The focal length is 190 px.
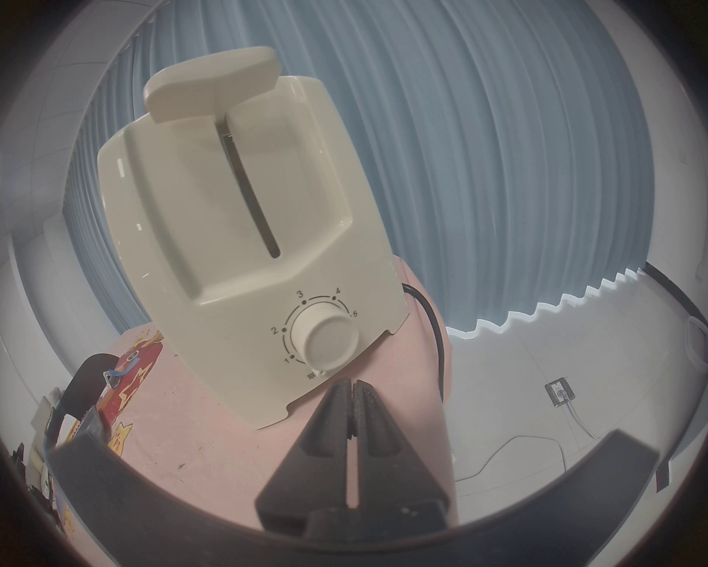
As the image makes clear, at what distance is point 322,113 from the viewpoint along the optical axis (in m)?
0.072

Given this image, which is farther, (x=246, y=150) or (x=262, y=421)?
(x=262, y=421)

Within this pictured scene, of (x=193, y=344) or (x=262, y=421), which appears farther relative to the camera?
(x=262, y=421)

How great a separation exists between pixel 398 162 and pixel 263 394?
75.0 cm

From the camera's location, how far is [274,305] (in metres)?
0.074

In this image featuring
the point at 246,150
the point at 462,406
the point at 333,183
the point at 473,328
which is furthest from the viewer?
the point at 473,328

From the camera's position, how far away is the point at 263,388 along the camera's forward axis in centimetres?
7.9

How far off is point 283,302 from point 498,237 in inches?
35.51

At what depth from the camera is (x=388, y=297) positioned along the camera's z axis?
0.376 feet

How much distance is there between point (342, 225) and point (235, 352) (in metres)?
0.074

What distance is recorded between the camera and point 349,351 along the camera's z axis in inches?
3.34

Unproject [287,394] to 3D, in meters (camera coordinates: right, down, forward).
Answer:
(-0.034, 0.056, 0.086)

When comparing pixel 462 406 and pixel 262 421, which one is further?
pixel 462 406

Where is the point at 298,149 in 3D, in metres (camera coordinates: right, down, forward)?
(-0.025, -0.059, 0.072)

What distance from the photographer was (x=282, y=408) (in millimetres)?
87

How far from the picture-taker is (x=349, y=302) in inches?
3.74

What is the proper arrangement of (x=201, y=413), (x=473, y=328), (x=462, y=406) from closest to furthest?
(x=201, y=413), (x=462, y=406), (x=473, y=328)

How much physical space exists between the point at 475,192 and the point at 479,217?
110 mm

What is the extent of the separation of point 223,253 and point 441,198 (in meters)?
0.780

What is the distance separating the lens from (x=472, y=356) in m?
0.848

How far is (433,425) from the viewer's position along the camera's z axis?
72mm

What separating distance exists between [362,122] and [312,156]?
2.373ft

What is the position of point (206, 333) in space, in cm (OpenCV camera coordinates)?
(-5.9, 2.0, 6.3)
